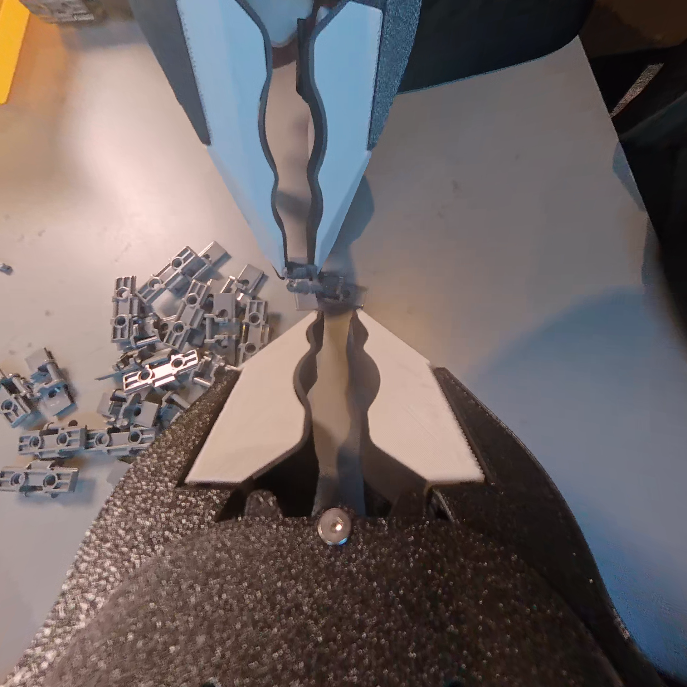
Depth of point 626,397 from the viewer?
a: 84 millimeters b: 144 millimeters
b
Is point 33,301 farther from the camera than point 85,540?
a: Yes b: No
a
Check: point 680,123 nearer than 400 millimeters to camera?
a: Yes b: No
a
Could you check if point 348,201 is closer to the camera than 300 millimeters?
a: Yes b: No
a
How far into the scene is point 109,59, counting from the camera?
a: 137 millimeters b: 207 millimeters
b
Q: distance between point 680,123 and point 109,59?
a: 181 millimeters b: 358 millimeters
b
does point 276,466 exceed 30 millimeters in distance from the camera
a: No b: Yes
b
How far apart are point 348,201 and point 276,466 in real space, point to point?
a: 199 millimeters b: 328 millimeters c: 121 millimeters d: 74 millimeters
c
